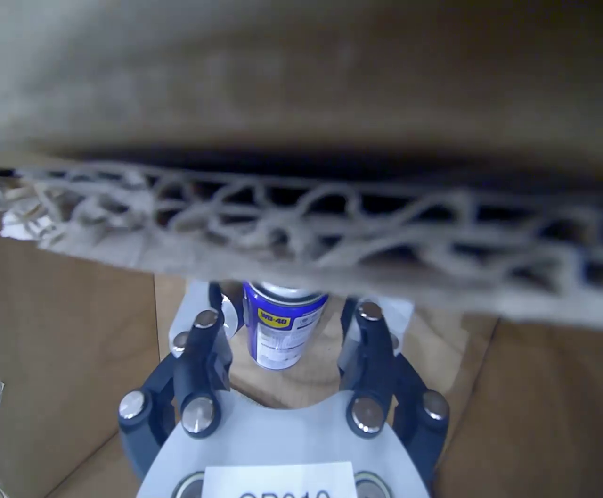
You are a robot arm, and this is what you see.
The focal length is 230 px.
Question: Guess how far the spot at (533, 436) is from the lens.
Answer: About 11.3 cm.

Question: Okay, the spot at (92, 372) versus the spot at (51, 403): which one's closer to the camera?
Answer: The spot at (51, 403).

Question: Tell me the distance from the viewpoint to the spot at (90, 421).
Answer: About 18.2 cm.

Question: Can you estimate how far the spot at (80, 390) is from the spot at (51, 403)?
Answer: About 2.1 cm.

